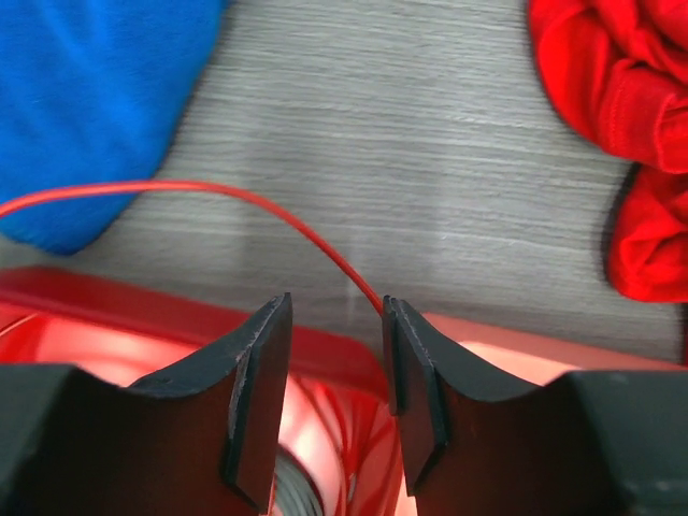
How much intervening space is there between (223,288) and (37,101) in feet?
0.340

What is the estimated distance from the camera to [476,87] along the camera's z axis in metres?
0.198

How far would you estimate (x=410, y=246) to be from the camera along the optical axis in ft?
0.663

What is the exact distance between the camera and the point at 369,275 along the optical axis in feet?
0.661

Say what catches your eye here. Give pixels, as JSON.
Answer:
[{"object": "red cable", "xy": [215, 190]}]

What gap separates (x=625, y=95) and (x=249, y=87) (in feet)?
0.532

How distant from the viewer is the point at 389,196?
199 mm

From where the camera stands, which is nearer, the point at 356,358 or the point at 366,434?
the point at 356,358

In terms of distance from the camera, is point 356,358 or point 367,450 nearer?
point 356,358

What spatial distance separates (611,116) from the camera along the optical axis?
0.178m

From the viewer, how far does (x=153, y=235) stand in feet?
0.632

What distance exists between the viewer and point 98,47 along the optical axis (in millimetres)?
155

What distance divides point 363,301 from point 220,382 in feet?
0.442

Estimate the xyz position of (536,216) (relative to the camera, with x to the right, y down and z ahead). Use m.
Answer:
(0.094, -0.020, 0.205)

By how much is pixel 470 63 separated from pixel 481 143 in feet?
0.123

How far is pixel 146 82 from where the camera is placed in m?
0.162

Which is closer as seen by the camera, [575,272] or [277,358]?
[277,358]

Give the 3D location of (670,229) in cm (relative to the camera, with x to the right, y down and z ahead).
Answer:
(14.9, -1.3, 19.1)
